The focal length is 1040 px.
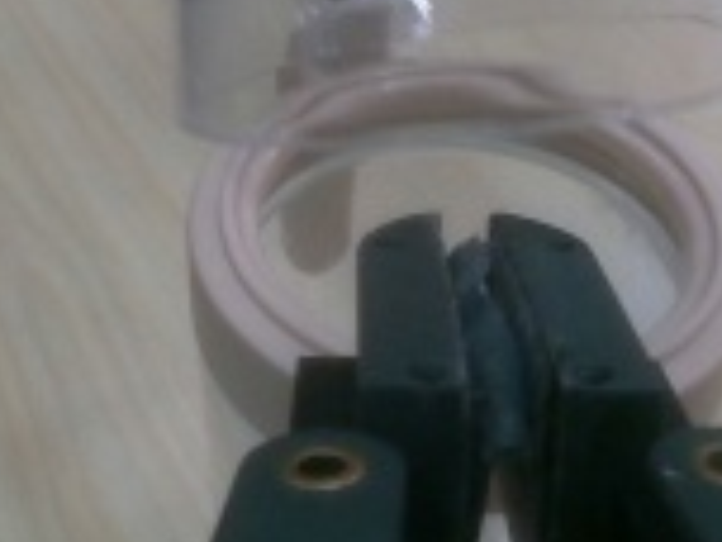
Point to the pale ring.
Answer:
(710,268)

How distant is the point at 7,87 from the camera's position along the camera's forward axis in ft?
1.057

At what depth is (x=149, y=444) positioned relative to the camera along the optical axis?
0.744ft

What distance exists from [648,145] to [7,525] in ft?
0.477

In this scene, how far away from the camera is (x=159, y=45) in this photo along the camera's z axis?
34.5 centimetres

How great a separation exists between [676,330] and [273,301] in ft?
0.160

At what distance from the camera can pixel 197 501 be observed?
0.216m

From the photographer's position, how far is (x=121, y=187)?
29.1 cm

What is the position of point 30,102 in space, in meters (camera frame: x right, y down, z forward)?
(-0.102, -0.052, 0.317)

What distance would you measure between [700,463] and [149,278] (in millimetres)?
210

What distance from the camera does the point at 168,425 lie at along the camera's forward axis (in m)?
0.231

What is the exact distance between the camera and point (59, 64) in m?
0.334

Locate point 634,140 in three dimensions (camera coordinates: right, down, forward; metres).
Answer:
(0.042, -0.020, 0.156)

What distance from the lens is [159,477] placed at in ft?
0.722
